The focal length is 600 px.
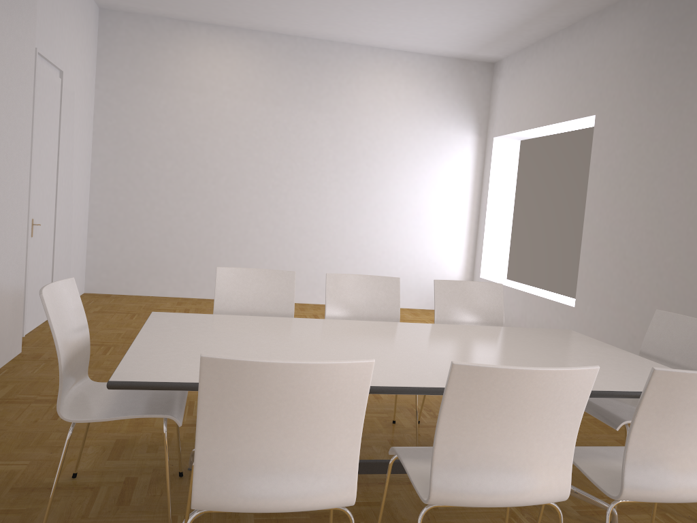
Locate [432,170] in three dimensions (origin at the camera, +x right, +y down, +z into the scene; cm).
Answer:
(117, -108, 837)

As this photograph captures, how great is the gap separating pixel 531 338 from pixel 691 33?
127 inches

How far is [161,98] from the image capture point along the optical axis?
7.57m

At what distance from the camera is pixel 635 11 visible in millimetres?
5497

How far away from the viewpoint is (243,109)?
778 centimetres

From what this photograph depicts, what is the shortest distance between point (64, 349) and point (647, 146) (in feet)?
15.9

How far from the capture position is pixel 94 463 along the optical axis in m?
2.94

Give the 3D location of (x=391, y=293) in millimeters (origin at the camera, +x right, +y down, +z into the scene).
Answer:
(266, 281, 3777)

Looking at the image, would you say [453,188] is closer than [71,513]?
No

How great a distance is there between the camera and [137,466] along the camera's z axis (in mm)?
2940

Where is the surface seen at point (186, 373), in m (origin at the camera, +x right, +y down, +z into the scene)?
(-0.56, 0.43, 2.09)

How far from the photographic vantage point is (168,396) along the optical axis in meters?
2.55

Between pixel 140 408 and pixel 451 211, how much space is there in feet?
21.7

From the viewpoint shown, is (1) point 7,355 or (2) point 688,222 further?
(2) point 688,222

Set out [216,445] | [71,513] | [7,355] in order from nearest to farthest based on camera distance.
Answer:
[216,445] < [71,513] < [7,355]

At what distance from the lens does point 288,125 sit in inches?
312

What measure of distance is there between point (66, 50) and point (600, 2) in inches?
207

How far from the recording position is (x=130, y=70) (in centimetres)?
747

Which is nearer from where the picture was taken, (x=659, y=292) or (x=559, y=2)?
(x=659, y=292)

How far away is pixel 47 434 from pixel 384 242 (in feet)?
18.4

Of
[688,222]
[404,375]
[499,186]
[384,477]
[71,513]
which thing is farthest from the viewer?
[499,186]

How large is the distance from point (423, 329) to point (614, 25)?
165 inches

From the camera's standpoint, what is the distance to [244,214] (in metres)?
7.89
